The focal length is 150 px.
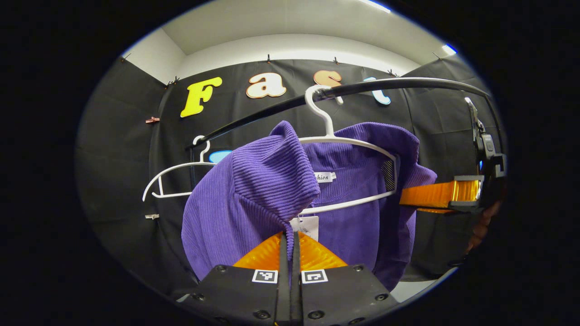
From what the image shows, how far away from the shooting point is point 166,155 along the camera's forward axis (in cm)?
65.6

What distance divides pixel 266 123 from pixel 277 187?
2.166 feet

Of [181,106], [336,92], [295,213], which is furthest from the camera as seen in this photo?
[181,106]

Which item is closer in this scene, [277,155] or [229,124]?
[277,155]

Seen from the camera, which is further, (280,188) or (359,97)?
(359,97)

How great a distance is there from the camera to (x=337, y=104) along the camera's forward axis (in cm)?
66.9

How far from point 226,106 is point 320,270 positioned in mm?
865

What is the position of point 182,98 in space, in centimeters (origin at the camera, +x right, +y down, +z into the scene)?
(-72.6, -52.6, 67.2)

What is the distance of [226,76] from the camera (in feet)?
2.301

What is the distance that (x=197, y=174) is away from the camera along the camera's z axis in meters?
0.678

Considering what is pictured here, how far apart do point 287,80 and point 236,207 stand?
86.5 cm

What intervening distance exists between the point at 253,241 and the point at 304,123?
2.206 ft

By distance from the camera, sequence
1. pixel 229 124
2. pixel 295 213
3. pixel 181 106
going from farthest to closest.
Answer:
pixel 181 106 → pixel 229 124 → pixel 295 213

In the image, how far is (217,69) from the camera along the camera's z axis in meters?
0.701

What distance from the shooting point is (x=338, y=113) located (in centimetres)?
66.7

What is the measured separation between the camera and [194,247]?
0.111 metres

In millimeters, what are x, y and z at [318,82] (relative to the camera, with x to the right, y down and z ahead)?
(168, -556, 699)

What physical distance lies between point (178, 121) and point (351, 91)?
961 millimetres

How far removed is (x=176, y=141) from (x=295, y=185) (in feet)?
2.964

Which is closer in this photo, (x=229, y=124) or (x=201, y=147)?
(x=229, y=124)

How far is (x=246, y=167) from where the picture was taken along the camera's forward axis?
12.2 cm

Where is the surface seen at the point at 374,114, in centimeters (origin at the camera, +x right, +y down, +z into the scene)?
(49.3, -34.2, 68.4)

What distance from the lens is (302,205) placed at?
0.368 ft
